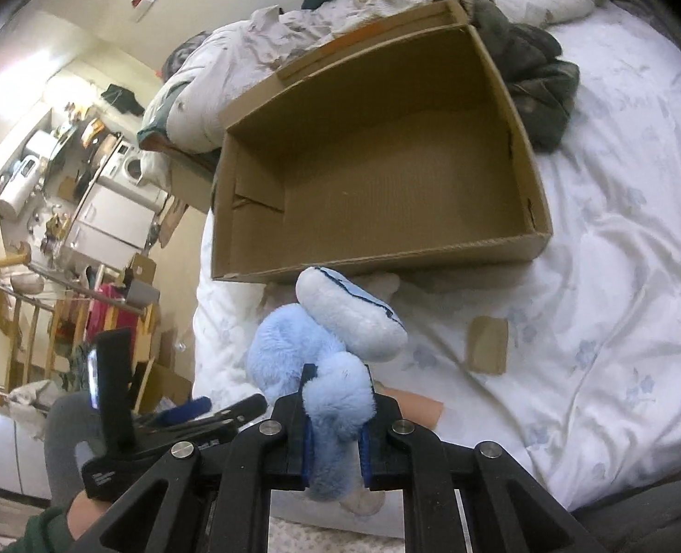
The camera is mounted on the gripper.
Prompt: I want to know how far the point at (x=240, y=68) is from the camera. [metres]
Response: 0.52m.

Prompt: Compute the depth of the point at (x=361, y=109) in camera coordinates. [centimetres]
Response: 27cm.

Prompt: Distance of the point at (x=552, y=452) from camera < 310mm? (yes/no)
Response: Yes.

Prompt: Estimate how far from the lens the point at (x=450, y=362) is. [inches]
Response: 8in.

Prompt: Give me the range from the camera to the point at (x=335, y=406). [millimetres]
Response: 83mm.

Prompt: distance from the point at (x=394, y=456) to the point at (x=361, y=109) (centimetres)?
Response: 31cm.

